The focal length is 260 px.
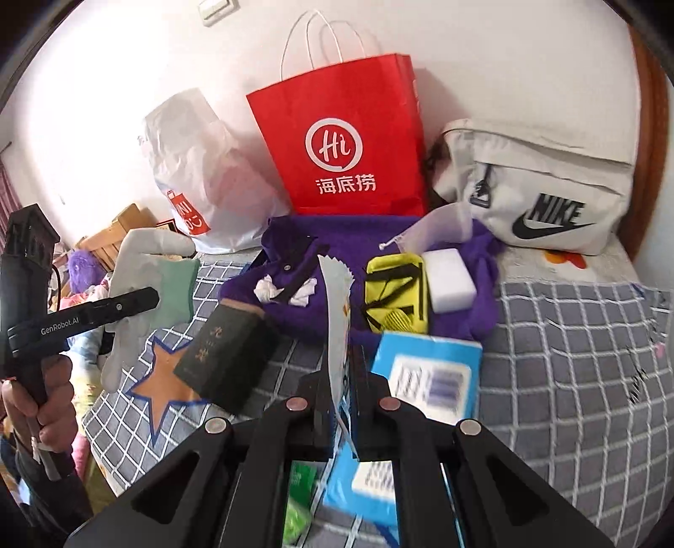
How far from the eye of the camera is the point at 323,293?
35.2cm

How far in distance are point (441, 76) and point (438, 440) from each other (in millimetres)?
466

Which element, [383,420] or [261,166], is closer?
[383,420]

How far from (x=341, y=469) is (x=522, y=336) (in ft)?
0.761

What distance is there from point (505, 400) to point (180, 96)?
56.8 centimetres

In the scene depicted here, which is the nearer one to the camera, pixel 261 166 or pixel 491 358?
pixel 491 358

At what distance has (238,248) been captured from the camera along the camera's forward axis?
1.508ft

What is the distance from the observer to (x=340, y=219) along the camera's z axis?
420 mm

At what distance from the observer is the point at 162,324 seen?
20.0cm

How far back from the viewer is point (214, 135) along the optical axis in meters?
0.328

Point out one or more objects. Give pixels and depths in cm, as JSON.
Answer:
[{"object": "white sponge block", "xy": [449, 280], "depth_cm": 27.7}, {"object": "yellow pouch", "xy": [394, 295], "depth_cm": 29.2}, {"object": "Nike bag", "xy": [544, 190], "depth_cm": 25.1}, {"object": "purple towel", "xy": [461, 316], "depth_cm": 26.7}]

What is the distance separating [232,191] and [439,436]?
0.436 meters

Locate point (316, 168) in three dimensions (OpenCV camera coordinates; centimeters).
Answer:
(-4.0, -18.2, 36.9)

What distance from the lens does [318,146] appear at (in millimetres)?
337

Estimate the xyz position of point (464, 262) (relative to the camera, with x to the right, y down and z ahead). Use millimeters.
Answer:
(153, -30, 300)

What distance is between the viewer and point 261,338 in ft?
0.936

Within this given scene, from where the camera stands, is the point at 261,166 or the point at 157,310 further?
the point at 261,166

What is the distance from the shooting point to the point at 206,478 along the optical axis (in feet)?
0.144
